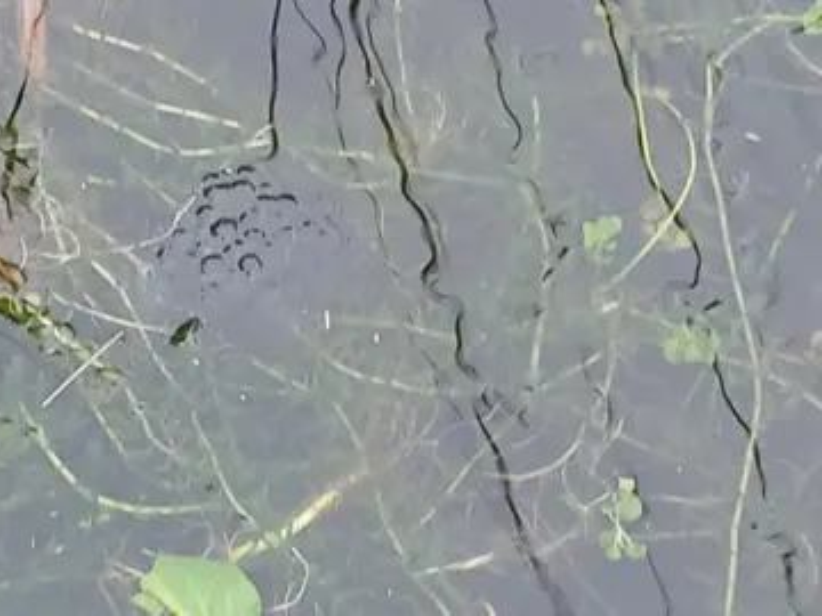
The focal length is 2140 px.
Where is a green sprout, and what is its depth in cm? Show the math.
Location: (619, 521)
Edges: (617, 560), (622, 477)
Apparent span = sqrt((622 - 617)**2 + (560 - 477)**2) = 83 px
Actual span ~ 4.6 cm
Distance from the camera = focal length * actual span / apparent span = 2140 * 4.6 / 83 = 118.6 cm
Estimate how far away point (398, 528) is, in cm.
119.8
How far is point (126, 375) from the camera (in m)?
1.22
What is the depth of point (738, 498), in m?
1.20
